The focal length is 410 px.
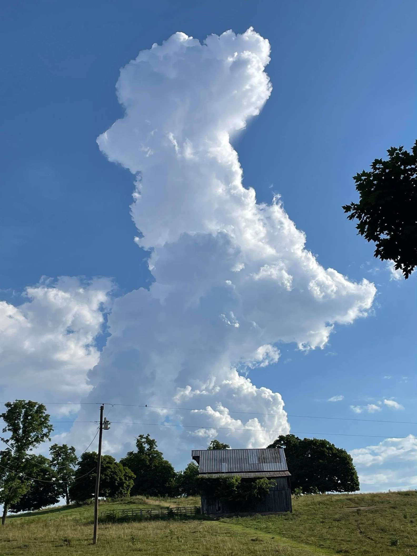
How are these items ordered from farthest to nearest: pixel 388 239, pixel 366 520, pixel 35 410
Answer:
pixel 35 410
pixel 366 520
pixel 388 239

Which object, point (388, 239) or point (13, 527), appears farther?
point (13, 527)

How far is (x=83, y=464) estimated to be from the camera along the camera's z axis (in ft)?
241

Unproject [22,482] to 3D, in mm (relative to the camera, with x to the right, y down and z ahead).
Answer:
(-22420, 24606, 48844)

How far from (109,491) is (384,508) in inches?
1826

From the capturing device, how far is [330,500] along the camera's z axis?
57.7 metres

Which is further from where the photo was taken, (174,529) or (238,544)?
(174,529)

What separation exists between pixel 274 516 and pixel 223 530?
1256 cm

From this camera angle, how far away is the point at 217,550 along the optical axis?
27.1 metres

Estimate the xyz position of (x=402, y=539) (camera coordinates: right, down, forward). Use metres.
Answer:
(14.16, 19.08, 29.59)

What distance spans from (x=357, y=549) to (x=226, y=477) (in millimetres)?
26059

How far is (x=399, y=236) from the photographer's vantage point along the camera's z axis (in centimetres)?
1912

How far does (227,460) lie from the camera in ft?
184

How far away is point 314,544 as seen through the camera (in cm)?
2998

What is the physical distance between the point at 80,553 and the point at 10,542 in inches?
385

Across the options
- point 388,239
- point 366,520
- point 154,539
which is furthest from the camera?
point 366,520

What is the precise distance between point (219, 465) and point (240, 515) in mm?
6977

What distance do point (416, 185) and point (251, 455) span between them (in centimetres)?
4874

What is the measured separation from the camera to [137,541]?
32.0m

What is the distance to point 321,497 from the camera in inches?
2452

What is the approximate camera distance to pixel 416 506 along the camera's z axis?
4566 centimetres

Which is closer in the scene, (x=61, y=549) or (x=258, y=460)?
(x=61, y=549)

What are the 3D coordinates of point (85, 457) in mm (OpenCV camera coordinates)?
(-22424, 32781, 74250)
